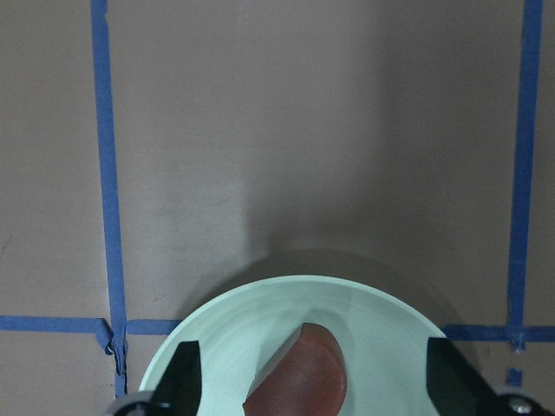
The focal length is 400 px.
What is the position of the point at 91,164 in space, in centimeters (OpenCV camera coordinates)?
(-11.3, -2.7, 24.1)

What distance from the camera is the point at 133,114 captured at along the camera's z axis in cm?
23.6

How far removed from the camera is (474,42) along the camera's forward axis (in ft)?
0.720

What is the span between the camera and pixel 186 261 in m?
0.243

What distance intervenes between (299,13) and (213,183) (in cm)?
10.7

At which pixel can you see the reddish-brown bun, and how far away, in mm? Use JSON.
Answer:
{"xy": [298, 377], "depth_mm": 203}

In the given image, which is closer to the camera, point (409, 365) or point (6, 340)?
point (409, 365)

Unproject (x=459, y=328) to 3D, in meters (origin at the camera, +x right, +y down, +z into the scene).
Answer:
(0.106, 0.071, 0.237)

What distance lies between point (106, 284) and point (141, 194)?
61mm

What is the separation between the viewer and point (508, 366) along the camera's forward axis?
23.8 cm

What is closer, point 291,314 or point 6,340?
point 291,314

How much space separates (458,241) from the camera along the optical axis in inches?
9.12

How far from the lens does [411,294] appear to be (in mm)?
237

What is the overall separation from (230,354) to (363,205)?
119mm

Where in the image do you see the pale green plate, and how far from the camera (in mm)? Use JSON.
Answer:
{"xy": [381, 307], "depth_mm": 221}

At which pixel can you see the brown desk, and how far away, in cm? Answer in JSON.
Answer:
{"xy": [304, 130], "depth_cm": 23.1}

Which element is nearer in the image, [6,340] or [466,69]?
[466,69]

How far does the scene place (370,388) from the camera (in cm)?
23.9

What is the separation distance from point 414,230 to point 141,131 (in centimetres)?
16.9

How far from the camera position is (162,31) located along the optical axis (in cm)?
23.0
